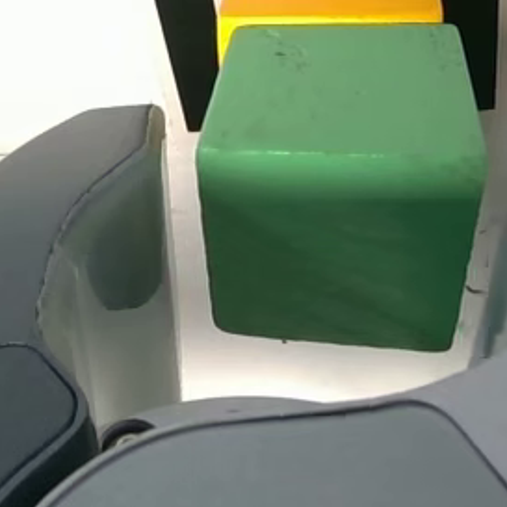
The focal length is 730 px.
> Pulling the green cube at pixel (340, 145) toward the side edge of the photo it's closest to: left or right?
right
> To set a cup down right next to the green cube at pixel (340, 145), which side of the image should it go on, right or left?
right
